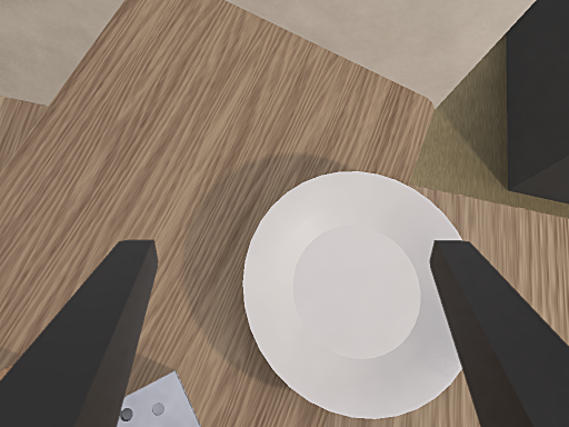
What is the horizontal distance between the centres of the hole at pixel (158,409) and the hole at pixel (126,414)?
0.7 inches.

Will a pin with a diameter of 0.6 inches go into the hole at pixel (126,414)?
No.

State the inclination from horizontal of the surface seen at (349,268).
0 degrees.

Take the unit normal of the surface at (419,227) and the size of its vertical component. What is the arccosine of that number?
28 degrees.

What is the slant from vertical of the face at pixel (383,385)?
62 degrees.

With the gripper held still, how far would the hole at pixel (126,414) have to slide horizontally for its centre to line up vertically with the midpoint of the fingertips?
2.9 inches.

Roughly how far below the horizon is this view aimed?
69 degrees.

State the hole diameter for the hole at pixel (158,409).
0.3 inches.

